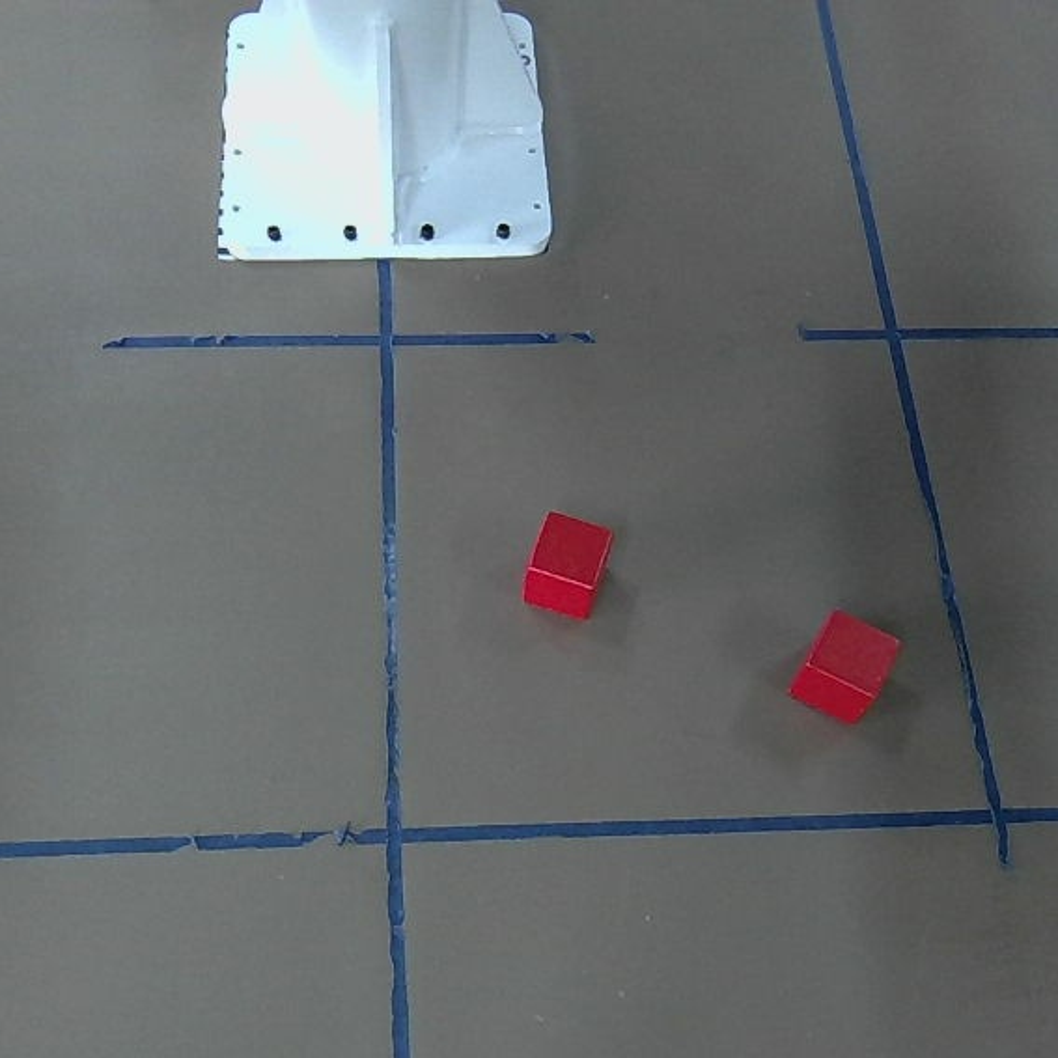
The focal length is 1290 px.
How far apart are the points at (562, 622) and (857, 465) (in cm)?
26.4
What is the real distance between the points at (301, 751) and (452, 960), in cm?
17.0
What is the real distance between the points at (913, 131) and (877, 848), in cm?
65.7
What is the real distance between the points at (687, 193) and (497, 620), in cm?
43.5
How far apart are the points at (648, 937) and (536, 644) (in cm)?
21.5
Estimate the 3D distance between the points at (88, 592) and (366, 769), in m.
0.237
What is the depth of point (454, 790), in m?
0.847
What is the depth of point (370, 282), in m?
1.016
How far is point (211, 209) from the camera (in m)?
1.039
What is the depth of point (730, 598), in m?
0.919
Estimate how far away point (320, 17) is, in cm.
92.4
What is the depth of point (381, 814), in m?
0.842
